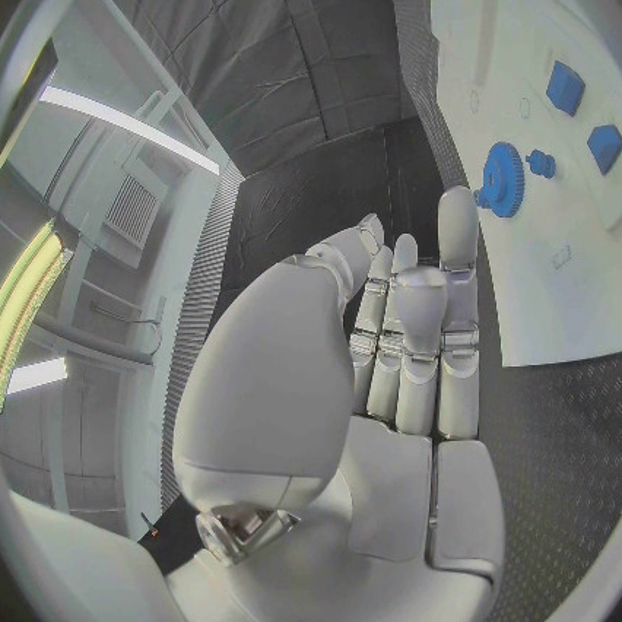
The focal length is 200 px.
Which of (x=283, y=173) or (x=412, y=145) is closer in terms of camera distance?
(x=412, y=145)

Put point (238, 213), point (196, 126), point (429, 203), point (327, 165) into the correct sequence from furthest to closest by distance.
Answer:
1. point (196, 126)
2. point (238, 213)
3. point (327, 165)
4. point (429, 203)

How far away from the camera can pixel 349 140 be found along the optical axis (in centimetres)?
104.2

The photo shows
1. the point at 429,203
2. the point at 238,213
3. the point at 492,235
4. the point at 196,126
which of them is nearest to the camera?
the point at 492,235

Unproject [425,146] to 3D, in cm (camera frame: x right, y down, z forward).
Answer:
(59.2, -69.3, 79.0)

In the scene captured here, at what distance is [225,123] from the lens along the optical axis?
1.102m

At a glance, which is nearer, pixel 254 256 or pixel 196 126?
pixel 254 256

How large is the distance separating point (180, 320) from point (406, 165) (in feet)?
5.634

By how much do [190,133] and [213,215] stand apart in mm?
1652

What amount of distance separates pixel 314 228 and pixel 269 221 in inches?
13.55

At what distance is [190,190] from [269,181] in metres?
1.300

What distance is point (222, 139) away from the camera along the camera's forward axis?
1.203 meters

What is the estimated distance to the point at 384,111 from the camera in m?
0.898

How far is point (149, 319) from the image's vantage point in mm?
1570

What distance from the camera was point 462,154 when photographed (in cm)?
18.6

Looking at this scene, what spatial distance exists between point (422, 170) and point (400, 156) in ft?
0.472

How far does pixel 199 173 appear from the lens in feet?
6.398

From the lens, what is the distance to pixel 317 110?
980mm

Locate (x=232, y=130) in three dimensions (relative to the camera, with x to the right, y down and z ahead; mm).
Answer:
(-587, -1030, 1149)

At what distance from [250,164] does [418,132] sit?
1.230m

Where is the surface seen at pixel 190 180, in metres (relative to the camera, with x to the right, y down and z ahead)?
(-1.481, -1.236, 1.961)

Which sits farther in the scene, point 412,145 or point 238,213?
point 238,213

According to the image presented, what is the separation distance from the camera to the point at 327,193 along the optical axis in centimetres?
100.3
